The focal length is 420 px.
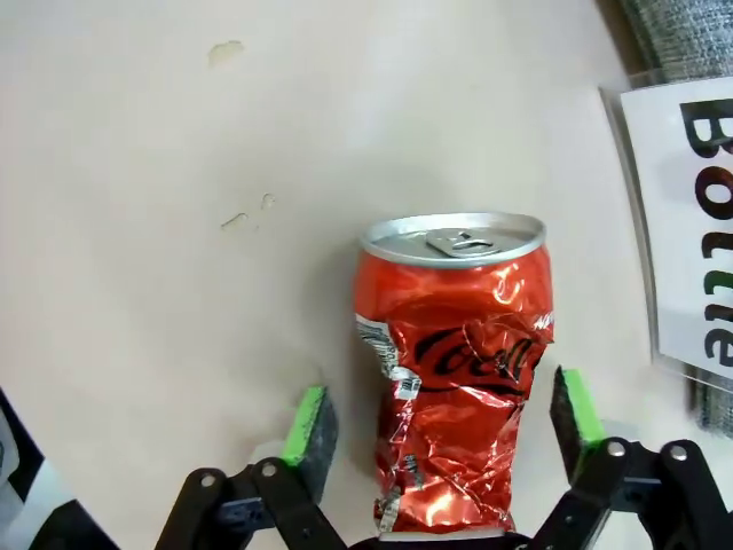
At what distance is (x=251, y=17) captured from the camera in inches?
4.60

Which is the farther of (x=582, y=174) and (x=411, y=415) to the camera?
(x=582, y=174)

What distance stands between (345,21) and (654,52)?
11.0 centimetres

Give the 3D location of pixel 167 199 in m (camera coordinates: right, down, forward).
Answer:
(-0.069, -0.028, 0.132)

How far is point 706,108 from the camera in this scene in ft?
0.29

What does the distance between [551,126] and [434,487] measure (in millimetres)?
127

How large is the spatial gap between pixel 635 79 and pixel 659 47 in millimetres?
18

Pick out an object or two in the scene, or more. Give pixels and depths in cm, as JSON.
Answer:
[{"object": "crushed red can", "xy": [458, 367], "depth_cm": 11.0}]

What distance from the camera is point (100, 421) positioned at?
15.5 centimetres

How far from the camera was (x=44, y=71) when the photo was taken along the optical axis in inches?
4.45

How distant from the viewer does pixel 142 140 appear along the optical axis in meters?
0.13

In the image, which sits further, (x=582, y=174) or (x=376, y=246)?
(x=582, y=174)

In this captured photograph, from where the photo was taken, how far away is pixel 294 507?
0.08 metres

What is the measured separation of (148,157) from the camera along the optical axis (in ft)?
0.42

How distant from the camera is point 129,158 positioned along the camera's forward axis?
0.13m

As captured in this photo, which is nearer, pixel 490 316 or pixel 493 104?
pixel 490 316

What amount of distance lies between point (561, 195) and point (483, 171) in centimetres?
3.2

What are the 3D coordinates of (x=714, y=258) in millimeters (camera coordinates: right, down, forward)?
(121, -8, 108)
